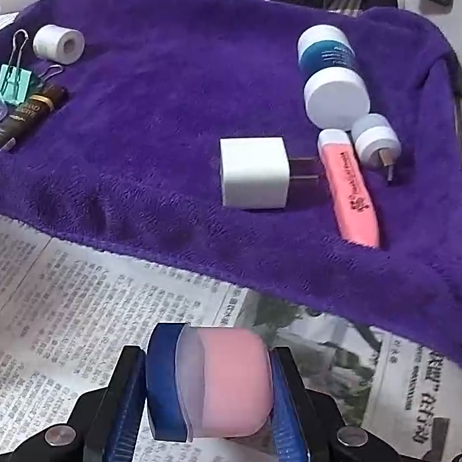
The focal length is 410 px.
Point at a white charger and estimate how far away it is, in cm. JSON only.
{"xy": [253, 181], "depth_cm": 17.0}
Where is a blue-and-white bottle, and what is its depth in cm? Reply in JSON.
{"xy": [330, 74], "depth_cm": 19.4}
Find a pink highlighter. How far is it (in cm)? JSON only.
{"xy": [352, 194], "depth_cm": 17.4}
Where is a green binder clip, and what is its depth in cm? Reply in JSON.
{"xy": [17, 84], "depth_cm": 24.7}
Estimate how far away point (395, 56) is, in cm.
23.4
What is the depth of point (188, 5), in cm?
27.5
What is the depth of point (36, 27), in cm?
29.1
